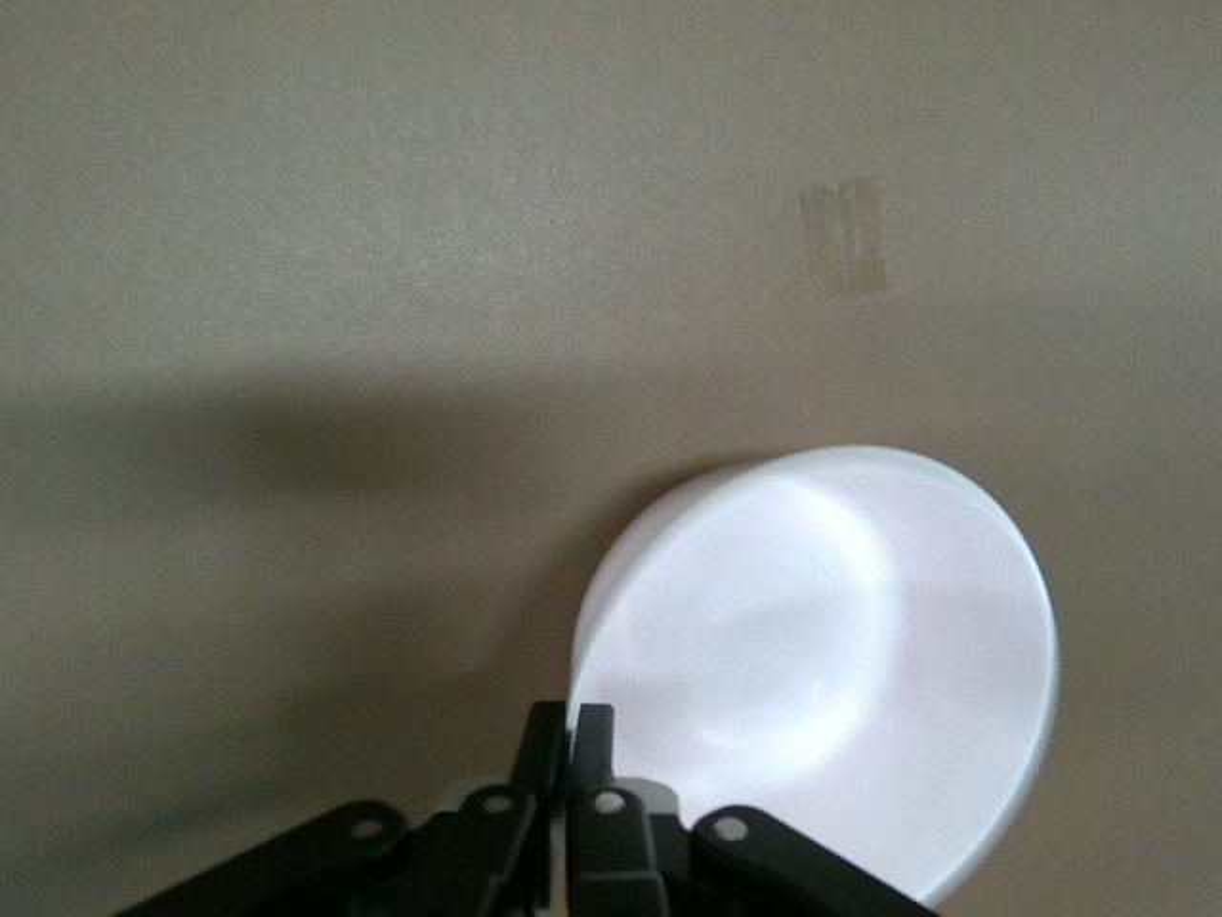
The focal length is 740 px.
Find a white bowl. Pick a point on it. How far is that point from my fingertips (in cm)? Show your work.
Where the fingertips would meet: at (570, 746), depth ≈ 16.4 cm
White bowl: at (816, 639), depth ≈ 20.2 cm
Ahead = object depth − fingertip depth = 20.2 − 16.4 = 3.8 cm
Right of the fingertips ≈ 6.5 cm
Down from the fingertips ≈ -1.5 cm
Total distance = √(ahead² + right² + down²) = √(3.8² + 6.5² + (-1.5)²) = 7.7 cm
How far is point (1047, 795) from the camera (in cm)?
23.8
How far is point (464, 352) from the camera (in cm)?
16.7
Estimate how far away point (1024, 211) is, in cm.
19.8
